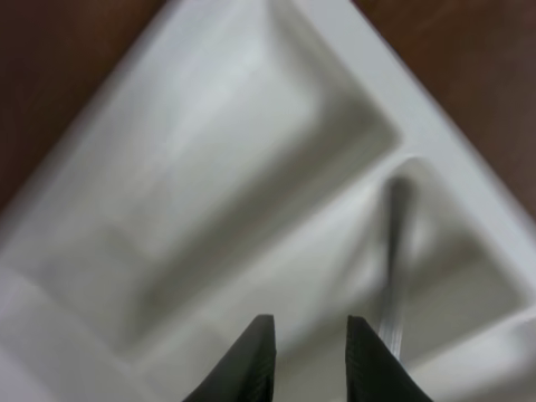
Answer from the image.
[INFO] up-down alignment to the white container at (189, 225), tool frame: down by 51 millimeters
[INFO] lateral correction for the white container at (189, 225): left
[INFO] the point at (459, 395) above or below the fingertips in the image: below
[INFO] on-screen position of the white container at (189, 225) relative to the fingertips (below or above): above
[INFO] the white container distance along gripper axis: 153 millimeters
